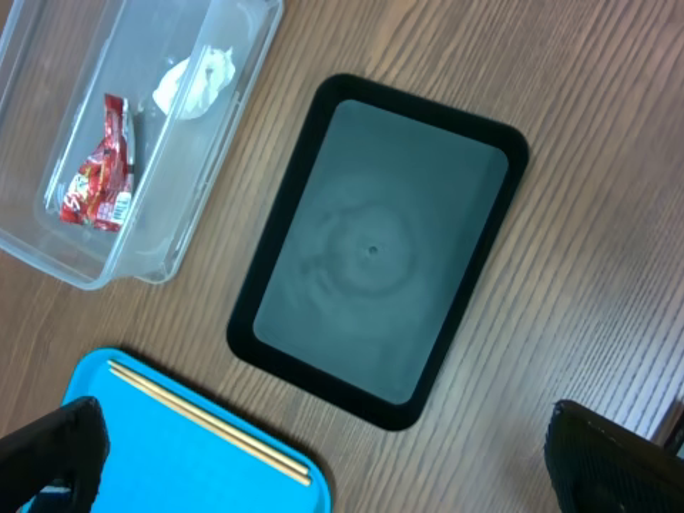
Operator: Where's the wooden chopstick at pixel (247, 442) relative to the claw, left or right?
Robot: Hmm, left.
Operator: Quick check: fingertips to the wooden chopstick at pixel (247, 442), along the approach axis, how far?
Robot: Around 10.4 inches to go.
